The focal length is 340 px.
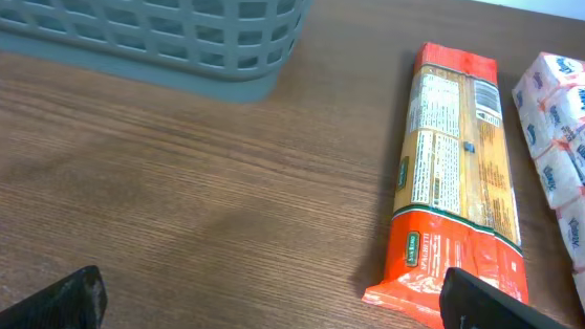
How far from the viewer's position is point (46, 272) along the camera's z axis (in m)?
0.199

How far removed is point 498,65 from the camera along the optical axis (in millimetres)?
421

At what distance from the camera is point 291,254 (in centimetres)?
23.1

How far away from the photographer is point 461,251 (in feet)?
0.690

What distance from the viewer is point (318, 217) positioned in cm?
25.2

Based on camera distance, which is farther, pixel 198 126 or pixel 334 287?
pixel 198 126

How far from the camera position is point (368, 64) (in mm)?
386

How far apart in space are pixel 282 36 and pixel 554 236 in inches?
10.23

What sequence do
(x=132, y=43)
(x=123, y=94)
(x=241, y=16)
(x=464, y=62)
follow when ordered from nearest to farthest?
1. (x=241, y=16)
2. (x=132, y=43)
3. (x=123, y=94)
4. (x=464, y=62)

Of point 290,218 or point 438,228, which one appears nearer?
point 438,228

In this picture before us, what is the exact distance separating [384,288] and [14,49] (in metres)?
0.398

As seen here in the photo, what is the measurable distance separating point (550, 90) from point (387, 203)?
192mm

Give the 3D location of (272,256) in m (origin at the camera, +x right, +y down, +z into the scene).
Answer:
(-0.014, 0.061, 0.228)

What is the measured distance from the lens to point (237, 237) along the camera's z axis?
0.763 feet

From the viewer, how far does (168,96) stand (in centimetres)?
31.2

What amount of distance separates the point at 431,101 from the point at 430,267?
0.161 m

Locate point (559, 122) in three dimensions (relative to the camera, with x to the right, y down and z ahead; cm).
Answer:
(22.4, -3.6, 29.6)

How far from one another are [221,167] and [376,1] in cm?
37.4

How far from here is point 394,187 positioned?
0.918 ft

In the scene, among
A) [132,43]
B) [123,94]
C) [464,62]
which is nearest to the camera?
[132,43]

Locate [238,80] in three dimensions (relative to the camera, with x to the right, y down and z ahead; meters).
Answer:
(-0.047, -0.072, 0.289)

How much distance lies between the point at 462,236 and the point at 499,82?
0.262 m
